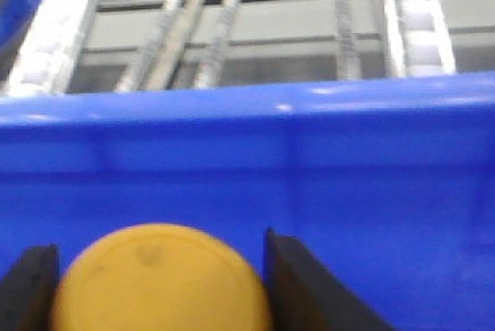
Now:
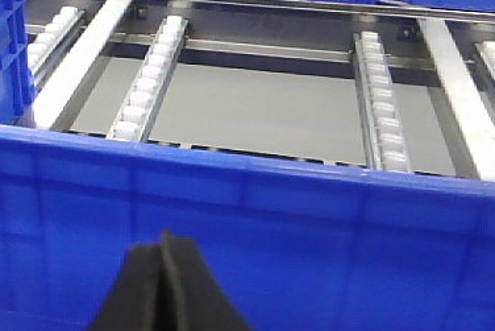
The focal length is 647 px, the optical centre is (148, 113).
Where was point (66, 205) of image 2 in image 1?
out of view
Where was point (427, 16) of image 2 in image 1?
out of view
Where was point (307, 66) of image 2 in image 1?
out of view
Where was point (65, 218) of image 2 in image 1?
out of view
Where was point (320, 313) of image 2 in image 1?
hidden
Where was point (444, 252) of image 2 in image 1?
[439, 191]
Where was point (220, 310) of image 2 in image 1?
on the gripper
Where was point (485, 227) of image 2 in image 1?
out of view
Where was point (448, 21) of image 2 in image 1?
out of view
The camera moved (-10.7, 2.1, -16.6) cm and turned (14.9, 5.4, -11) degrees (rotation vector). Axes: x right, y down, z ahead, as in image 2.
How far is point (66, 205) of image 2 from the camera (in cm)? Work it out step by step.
Match in image 1: out of view, so can't triangulate
Estimated depth ≈ 42.8 cm
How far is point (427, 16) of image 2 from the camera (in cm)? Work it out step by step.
Match in image 1: out of view, so can't triangulate
Estimated depth ≈ 101.7 cm
